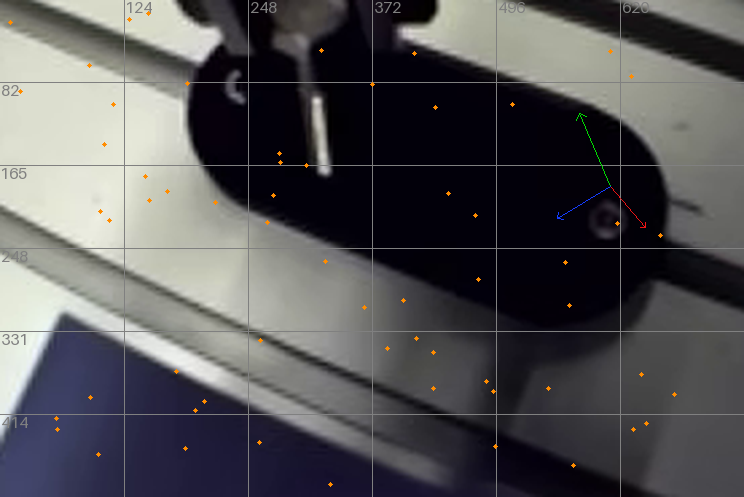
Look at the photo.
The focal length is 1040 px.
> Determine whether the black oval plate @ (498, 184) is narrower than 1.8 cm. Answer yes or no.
no
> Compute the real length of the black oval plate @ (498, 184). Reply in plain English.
10.5 cm end to end.
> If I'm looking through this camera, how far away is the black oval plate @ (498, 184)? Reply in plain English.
The black oval plate @ (498, 184) sits about 20.5 cm away.
